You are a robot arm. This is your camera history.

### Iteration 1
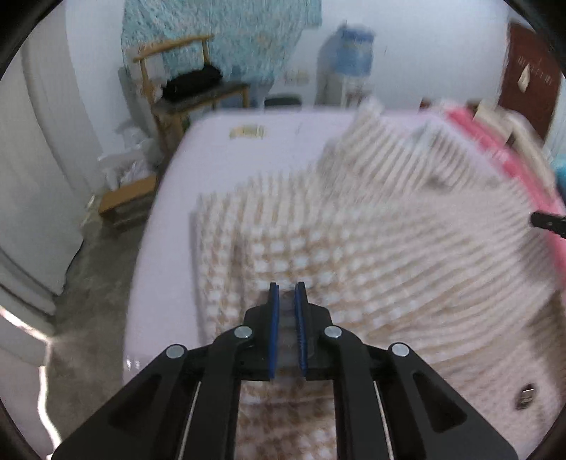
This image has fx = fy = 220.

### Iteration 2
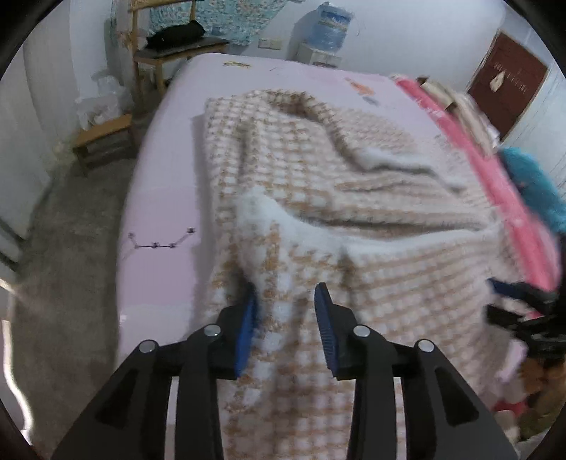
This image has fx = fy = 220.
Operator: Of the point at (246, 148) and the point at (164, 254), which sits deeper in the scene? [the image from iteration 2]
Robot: The point at (246, 148).
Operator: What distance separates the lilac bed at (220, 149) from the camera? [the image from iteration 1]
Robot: 27.1 centimetres.
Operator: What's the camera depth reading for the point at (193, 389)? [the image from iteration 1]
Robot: 6.0 centimetres.
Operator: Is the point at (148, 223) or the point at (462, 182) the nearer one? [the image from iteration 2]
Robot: The point at (148, 223).
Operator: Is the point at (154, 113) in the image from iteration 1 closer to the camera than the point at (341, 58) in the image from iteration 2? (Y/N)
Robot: Y.
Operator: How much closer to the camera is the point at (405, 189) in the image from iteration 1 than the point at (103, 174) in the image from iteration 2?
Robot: 46.1 centimetres.
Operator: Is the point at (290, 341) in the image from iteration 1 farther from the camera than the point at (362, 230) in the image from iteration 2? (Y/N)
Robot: N.
